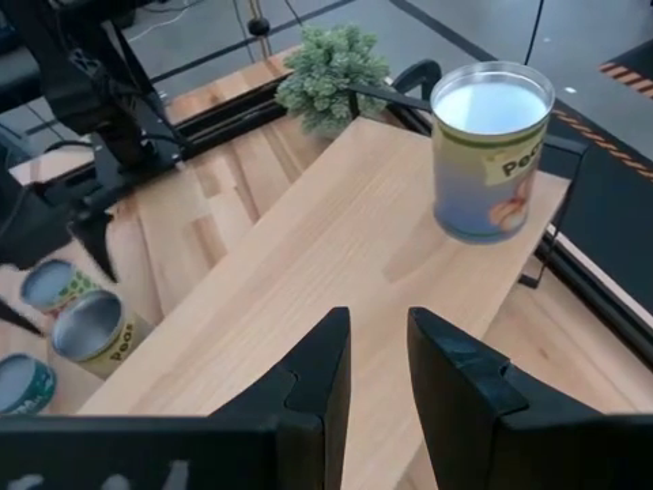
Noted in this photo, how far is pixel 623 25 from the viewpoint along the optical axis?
6.584ft

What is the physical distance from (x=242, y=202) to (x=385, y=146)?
0.268m

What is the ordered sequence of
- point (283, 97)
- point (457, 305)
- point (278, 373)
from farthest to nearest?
point (283, 97) → point (457, 305) → point (278, 373)

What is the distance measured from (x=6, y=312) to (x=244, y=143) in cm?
38.8

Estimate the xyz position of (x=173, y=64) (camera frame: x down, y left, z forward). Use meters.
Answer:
(-1.082, 0.916, 2.676)

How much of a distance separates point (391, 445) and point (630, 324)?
275 millimetres

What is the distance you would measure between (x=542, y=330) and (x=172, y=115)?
65.6cm

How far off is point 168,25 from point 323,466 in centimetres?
349.7

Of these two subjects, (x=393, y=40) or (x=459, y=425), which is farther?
(x=393, y=40)

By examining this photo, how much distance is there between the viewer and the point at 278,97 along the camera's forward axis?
0.566 m

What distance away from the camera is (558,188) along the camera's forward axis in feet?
1.066

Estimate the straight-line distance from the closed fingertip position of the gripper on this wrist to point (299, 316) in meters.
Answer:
0.200

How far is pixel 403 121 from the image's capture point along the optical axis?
621 mm

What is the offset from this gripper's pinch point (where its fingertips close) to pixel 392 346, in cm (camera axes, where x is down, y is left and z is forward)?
(4.5, -2.8, 16.9)

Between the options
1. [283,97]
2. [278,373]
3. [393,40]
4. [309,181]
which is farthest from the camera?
[393,40]

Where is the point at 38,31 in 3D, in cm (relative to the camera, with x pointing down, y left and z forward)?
(-23.4, 31.6, 49.3)

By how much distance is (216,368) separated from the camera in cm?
29.3

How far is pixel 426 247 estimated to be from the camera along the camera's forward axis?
0.318m

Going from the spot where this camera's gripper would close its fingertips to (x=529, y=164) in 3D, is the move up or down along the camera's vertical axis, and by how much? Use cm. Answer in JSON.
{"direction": "up", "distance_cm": 6.7}

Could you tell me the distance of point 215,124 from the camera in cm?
70.7

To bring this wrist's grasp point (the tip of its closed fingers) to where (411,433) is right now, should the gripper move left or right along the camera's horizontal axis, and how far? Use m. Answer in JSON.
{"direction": "right", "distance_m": 0.033}

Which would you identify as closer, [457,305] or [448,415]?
[448,415]

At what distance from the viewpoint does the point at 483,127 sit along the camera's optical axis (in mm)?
238

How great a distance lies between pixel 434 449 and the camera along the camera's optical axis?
0.088 metres

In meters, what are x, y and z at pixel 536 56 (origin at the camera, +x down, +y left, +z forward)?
(-0.876, -0.979, 2.008)

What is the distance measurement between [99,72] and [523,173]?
525mm

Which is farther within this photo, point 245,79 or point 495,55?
point 495,55
